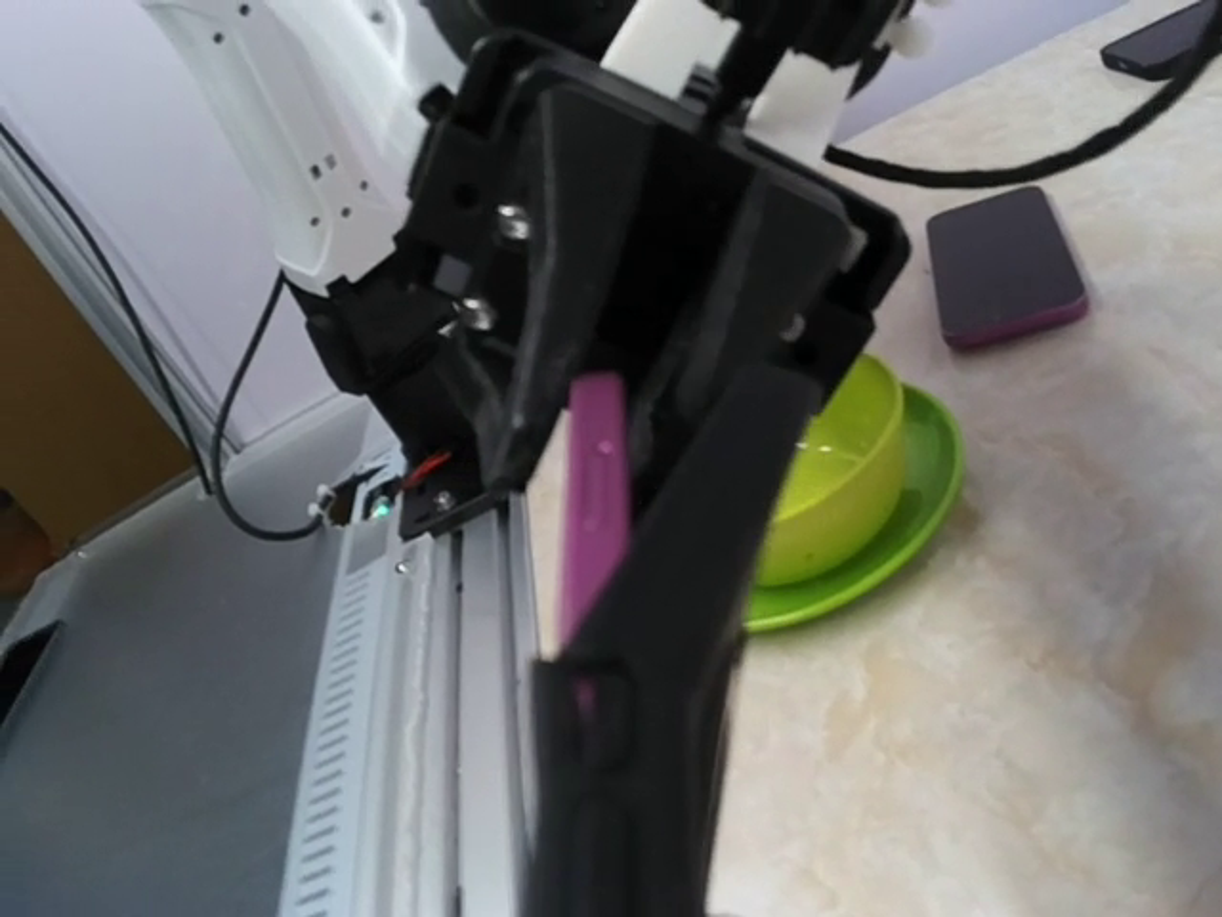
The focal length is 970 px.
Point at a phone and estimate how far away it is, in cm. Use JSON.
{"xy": [1007, 277], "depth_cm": 45.5}
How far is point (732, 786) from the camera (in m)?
0.318
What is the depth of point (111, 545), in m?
0.828
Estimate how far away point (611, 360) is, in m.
0.200
